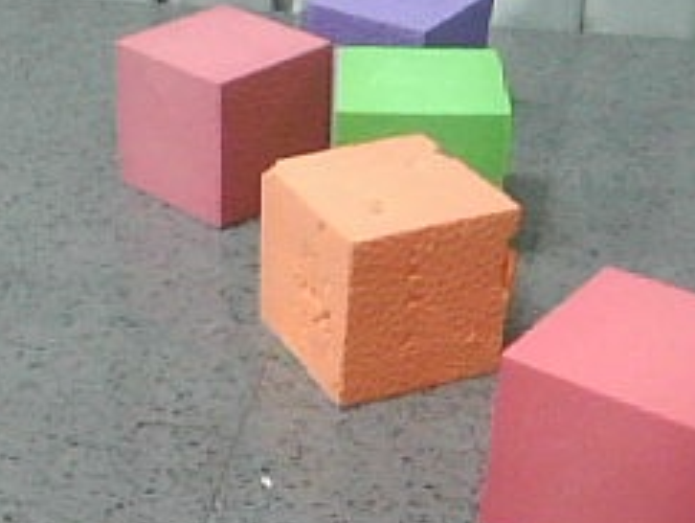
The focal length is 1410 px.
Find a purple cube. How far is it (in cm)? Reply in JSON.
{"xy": [392, 4], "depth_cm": 58.3}
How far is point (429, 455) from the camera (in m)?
0.432
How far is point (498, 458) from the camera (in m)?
0.384
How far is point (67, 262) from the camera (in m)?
0.532
